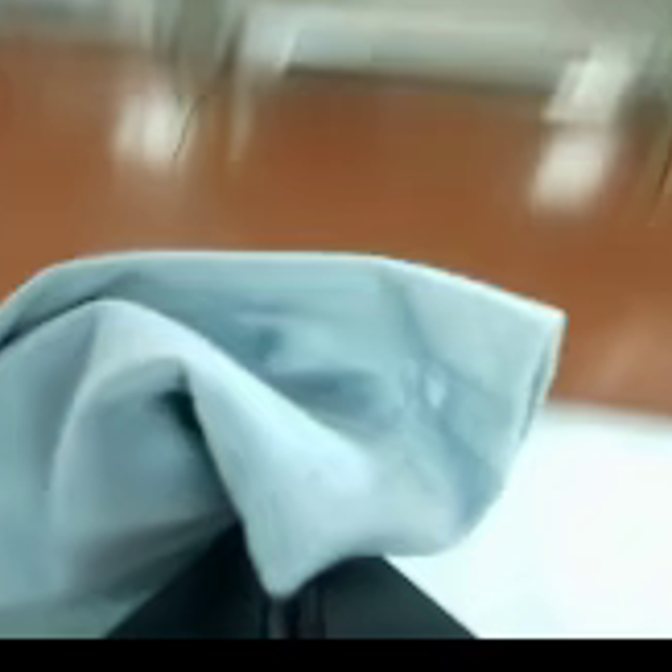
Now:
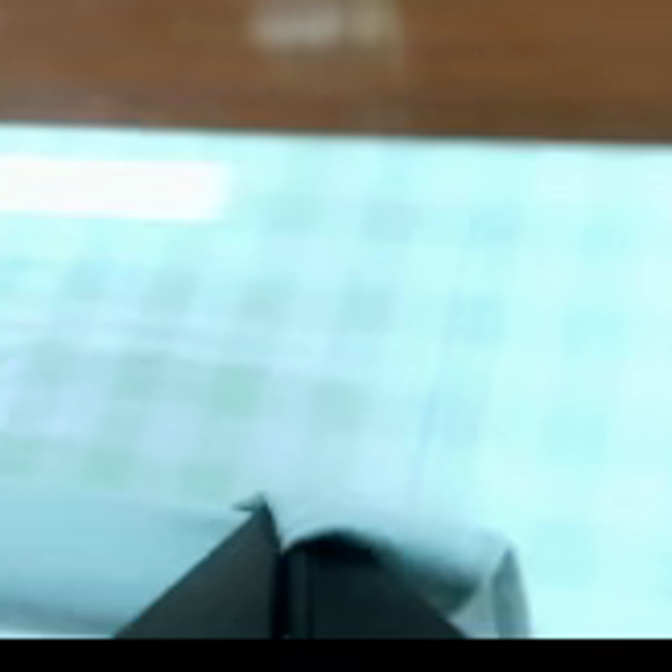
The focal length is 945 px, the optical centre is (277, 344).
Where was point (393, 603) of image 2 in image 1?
on the gripper
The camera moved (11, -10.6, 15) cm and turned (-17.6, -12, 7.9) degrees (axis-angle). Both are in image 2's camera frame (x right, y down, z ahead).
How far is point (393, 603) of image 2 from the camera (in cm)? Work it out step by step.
Match in image 1: it moves with the camera, so can't triangulate
Depth ≈ 14.2 cm
